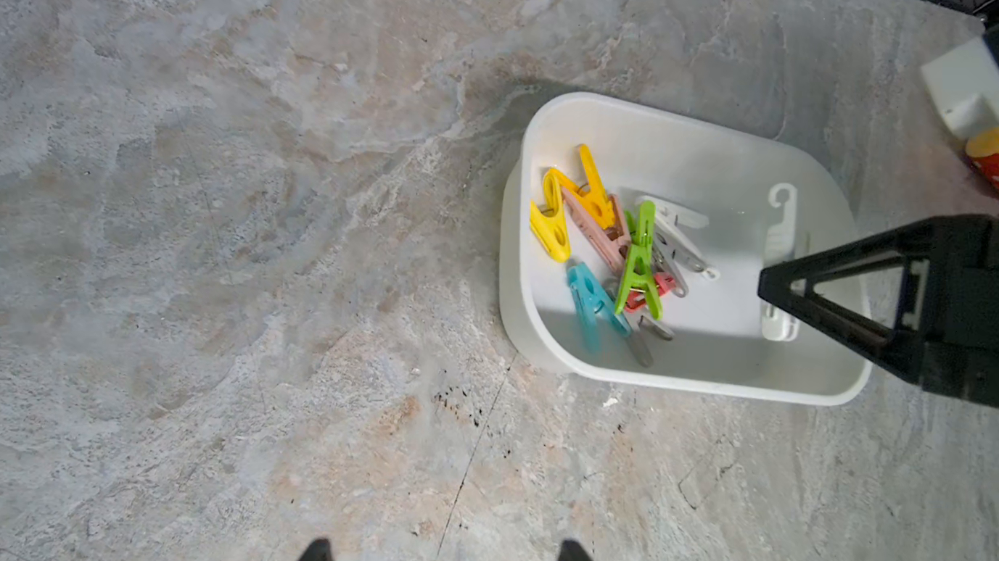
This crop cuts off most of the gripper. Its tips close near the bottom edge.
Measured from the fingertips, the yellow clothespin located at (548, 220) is 26.5 centimetres away.
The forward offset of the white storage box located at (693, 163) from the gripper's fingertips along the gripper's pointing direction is 28.3 centimetres.
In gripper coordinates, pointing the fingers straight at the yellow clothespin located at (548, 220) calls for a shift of 7.1 centimetres to the right and 2.9 centimetres down.
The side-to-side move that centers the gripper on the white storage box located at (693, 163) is 17.8 centimetres to the right.
